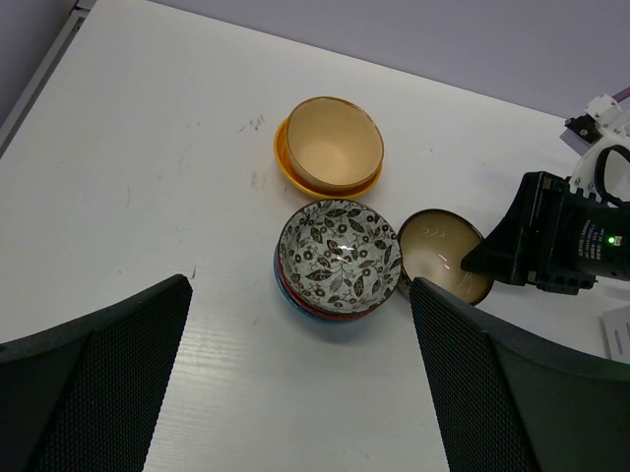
which one closer to camera, point <202, 265> or point <409, 25>?
Answer:
point <202, 265>
How much more depth does point <378, 25> have than point <381, 315>, in centimeters?
Answer:
11.3 cm
Which one is deeper in the image, point <100, 353> or point <327, 342>?
Answer:
point <327, 342>
